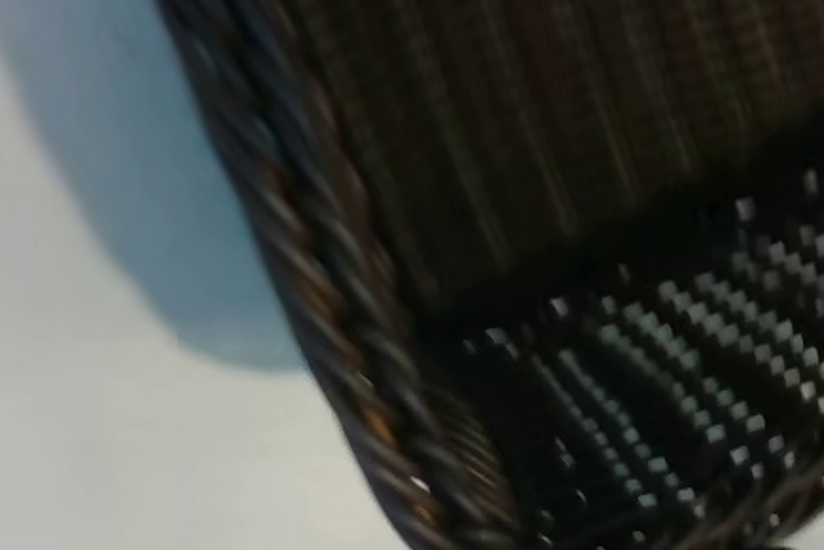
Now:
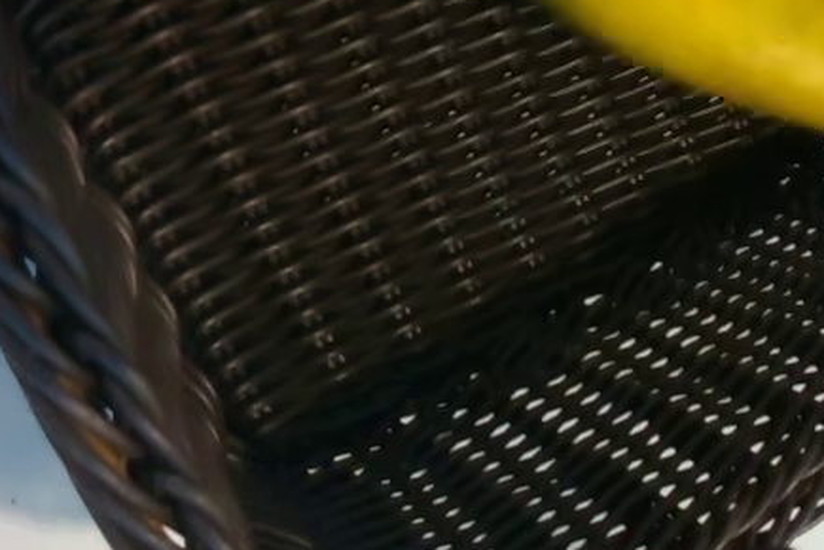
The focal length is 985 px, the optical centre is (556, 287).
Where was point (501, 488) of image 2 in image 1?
[646, 374]
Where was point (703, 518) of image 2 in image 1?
out of view
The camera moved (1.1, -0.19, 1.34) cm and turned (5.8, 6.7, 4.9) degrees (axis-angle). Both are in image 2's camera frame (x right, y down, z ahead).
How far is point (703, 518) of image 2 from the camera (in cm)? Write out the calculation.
In image 1: out of view, so can't triangulate
Estimated depth ≈ 25.2 cm
